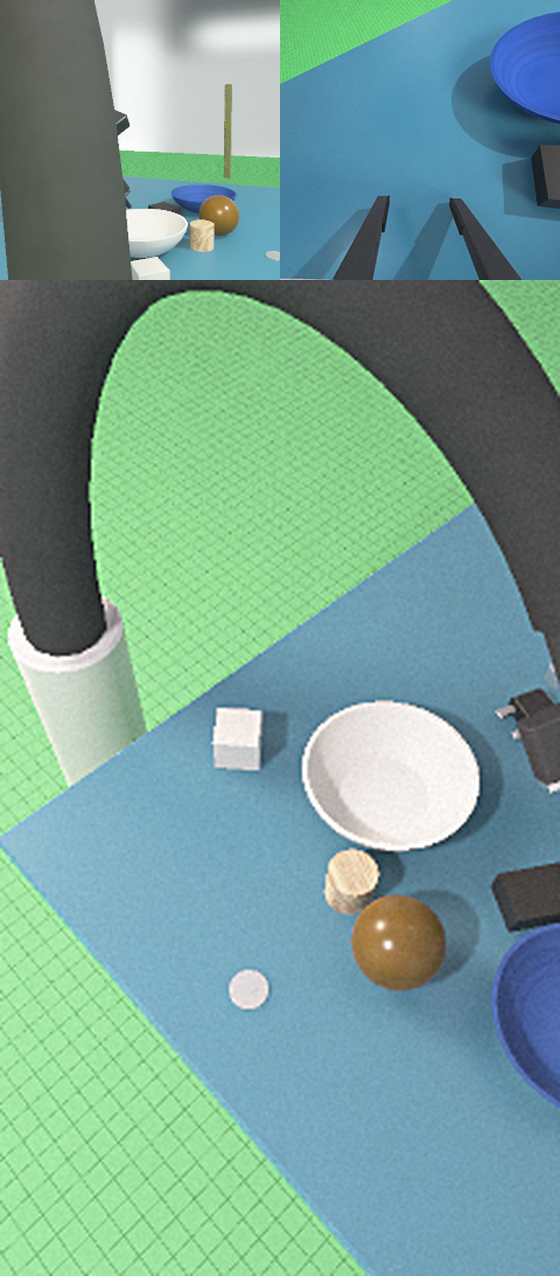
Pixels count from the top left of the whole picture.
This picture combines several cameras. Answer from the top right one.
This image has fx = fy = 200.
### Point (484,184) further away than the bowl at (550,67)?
no

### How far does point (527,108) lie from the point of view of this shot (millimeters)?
approx. 131 mm

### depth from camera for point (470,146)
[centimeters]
approx. 15.7 cm

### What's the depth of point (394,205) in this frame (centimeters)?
approx. 14.5 cm

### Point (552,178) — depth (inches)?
approx. 4.6 in

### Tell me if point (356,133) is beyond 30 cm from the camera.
no

